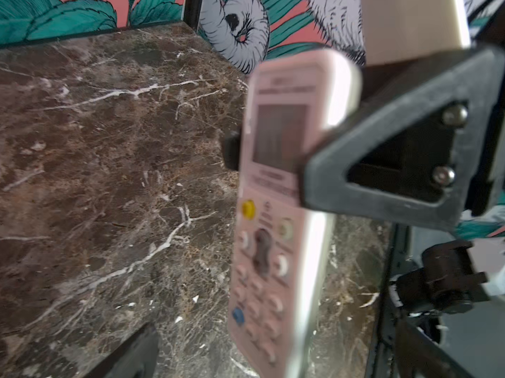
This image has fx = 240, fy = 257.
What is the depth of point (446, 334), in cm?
45.5
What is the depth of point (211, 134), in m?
0.460
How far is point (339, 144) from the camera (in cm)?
6.9
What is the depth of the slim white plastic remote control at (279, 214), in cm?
8.9
